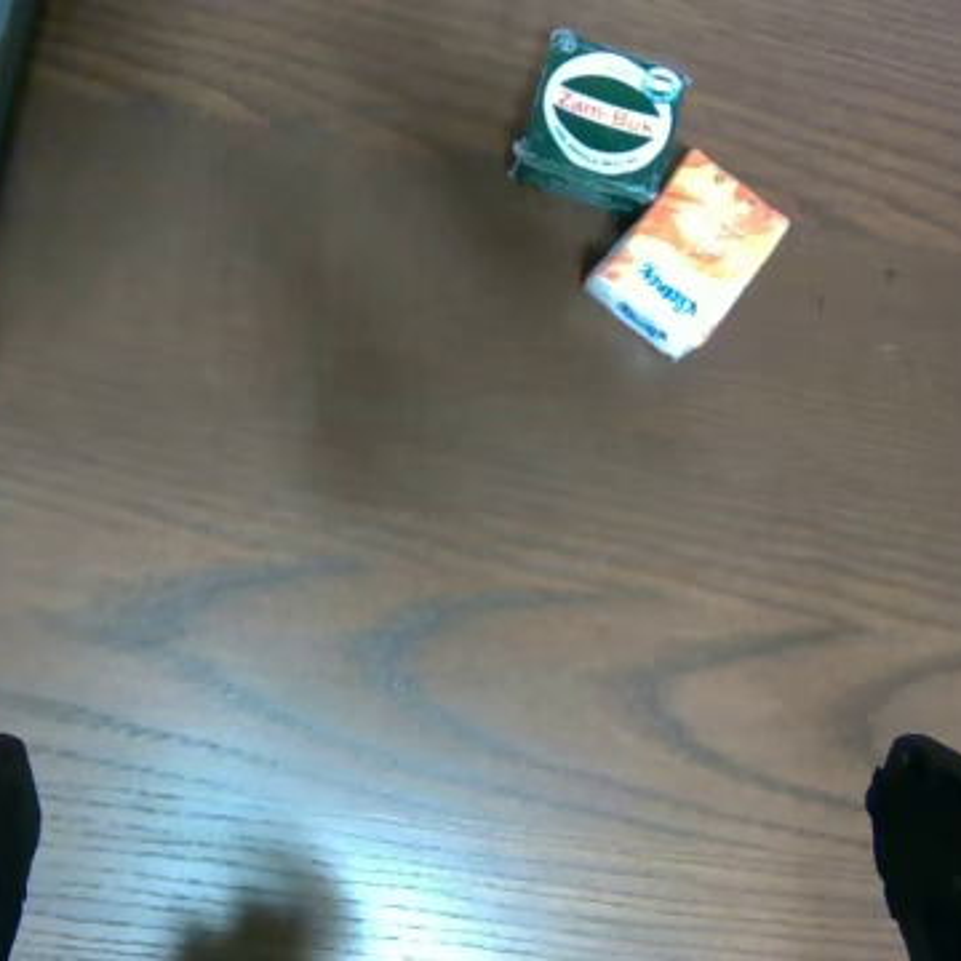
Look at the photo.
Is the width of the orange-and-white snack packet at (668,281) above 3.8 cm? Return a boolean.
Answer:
True
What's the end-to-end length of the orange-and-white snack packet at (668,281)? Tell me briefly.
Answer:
The longest side of the orange-and-white snack packet at (668,281) is approximately 7.4 cm.
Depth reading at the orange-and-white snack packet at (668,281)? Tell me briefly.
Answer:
The depth of the orange-and-white snack packet at (668,281) is 35.4 cm.
